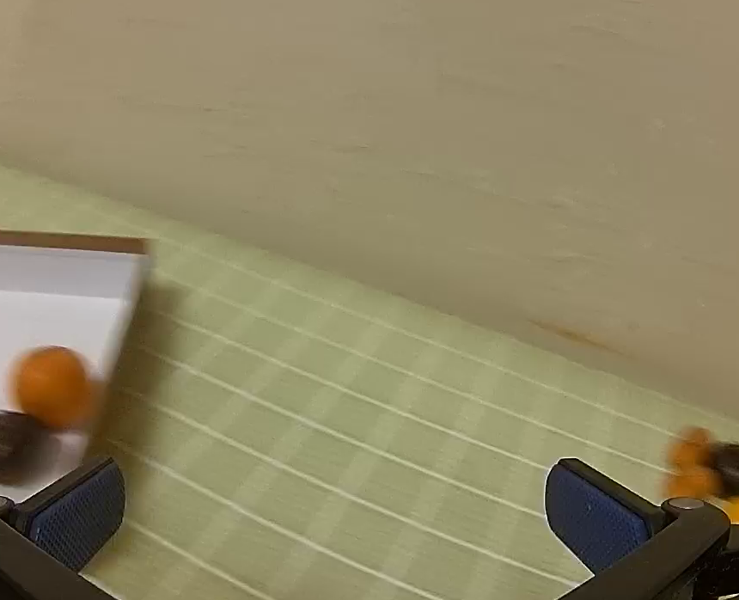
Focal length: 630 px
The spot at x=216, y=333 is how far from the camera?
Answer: 382 mm.
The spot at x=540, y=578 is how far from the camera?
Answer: 266 mm.
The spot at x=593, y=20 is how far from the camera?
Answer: 341 mm.
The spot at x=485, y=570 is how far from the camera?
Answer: 268 mm.
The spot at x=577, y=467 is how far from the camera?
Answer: 126 mm.
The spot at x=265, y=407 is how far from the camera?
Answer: 336 mm.
